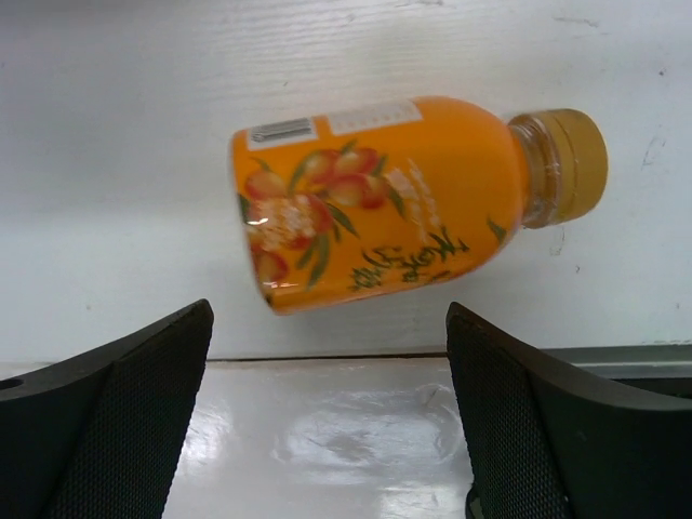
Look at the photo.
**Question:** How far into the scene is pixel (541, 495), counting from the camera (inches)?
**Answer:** 3.0

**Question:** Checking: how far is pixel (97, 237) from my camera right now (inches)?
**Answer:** 8.1

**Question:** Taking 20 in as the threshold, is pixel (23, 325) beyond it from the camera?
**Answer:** No

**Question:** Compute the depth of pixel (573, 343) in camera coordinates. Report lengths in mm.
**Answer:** 206

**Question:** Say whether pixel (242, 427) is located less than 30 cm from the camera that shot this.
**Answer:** Yes

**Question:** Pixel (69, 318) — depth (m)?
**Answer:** 0.231

